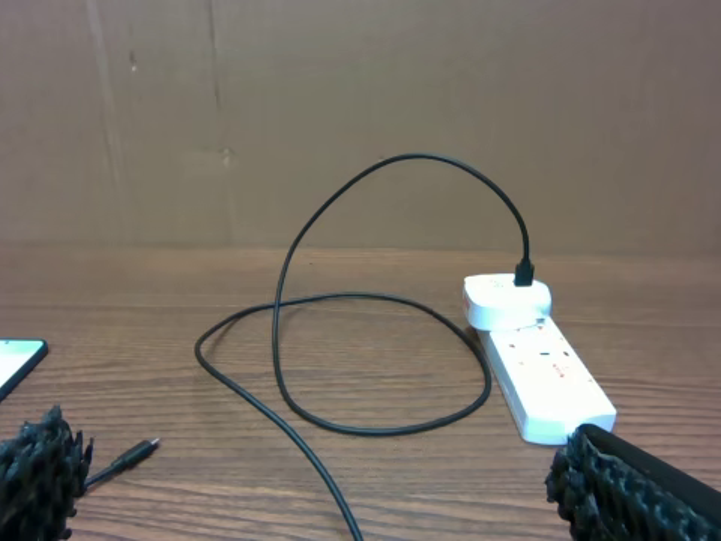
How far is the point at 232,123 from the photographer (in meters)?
0.568

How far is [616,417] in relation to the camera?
361mm

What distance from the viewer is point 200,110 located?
56.2cm

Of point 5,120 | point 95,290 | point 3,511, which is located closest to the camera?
point 3,511

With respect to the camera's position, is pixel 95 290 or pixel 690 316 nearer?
pixel 690 316

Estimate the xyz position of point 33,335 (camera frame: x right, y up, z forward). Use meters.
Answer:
(-0.312, -0.062, 0.445)

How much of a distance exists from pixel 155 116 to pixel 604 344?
537mm

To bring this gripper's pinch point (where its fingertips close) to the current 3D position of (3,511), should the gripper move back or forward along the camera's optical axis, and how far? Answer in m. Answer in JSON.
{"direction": "back", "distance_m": 0.027}

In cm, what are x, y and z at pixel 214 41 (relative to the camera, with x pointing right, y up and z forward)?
(-16.3, 25.4, 52.9)

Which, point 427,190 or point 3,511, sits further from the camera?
point 427,190

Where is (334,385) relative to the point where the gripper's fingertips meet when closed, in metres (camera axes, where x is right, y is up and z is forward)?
(-0.016, -0.057, 0.295)

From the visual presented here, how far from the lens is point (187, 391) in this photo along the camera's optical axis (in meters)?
0.379

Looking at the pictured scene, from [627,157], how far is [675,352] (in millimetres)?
244

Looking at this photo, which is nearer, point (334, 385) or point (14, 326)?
point (334, 385)

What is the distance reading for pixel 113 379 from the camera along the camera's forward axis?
391mm

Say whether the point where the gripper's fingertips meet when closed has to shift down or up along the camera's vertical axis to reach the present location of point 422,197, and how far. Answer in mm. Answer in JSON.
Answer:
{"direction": "up", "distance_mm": 123}

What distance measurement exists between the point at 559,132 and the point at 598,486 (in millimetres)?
541

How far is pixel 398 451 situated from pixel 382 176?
0.351 metres

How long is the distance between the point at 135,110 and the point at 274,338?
343 millimetres

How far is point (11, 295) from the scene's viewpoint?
1.681ft

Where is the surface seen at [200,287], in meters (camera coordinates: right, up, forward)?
(-0.177, -0.019, 0.529)

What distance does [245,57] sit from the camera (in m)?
0.535

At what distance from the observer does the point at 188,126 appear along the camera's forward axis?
57.0 centimetres

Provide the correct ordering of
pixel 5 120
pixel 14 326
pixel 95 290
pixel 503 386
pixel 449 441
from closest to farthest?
pixel 449 441, pixel 503 386, pixel 14 326, pixel 95 290, pixel 5 120

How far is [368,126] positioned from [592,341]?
32.5 cm

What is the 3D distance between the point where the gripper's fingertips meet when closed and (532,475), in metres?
0.265

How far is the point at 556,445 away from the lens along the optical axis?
1.103ft
